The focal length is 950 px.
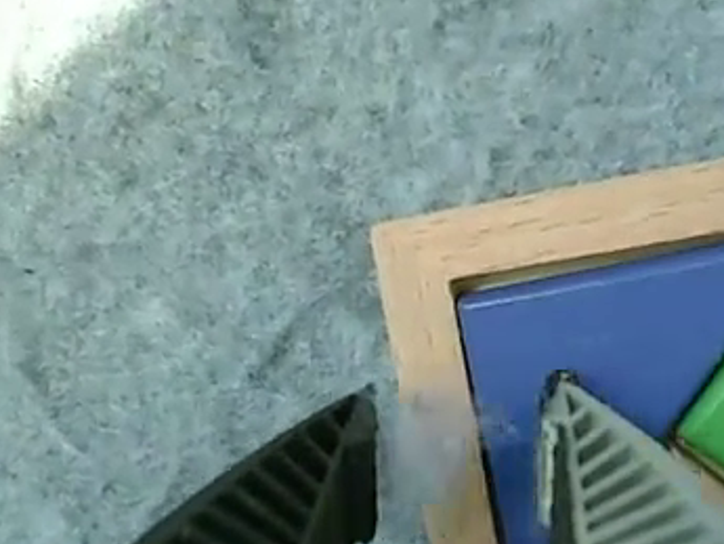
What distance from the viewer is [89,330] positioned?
0.506ft

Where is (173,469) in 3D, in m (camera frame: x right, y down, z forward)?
(-0.030, 0.031, 0.154)

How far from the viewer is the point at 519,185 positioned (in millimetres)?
137

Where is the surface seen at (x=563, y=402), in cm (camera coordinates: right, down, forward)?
(2.6, 1.7, 12.2)

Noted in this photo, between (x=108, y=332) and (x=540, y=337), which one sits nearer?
(x=540, y=337)

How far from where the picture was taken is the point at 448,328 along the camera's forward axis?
0.440 ft

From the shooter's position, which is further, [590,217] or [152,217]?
[152,217]

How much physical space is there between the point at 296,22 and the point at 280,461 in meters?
0.065

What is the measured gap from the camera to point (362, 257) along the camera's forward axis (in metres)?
0.144

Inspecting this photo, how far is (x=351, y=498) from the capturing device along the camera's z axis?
0.397 ft

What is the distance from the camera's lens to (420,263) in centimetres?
13.4

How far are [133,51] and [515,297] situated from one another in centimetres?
6.9

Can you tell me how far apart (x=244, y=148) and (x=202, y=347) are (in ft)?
0.104

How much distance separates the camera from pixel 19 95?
0.152m

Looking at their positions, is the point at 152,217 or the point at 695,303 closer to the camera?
the point at 695,303

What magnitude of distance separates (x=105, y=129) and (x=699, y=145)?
8.9 cm

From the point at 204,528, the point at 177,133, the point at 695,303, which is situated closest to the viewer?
the point at 204,528

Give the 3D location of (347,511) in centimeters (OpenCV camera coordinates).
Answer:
(-0.2, 3.0, 12.1)

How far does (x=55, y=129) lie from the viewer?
151mm

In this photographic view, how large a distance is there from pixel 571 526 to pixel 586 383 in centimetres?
3.4

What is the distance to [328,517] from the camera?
4.41 inches

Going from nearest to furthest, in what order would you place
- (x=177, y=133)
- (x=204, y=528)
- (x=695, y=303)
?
(x=204, y=528), (x=695, y=303), (x=177, y=133)
